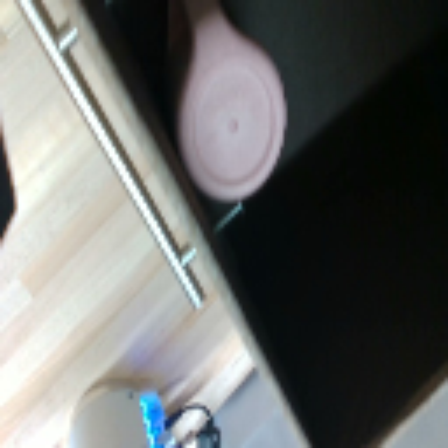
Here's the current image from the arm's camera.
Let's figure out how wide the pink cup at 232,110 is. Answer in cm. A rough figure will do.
7 cm
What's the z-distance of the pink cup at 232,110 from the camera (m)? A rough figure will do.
0.27 m
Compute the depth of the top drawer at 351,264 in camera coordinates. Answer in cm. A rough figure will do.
36 cm
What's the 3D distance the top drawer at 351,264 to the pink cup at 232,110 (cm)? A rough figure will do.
16 cm
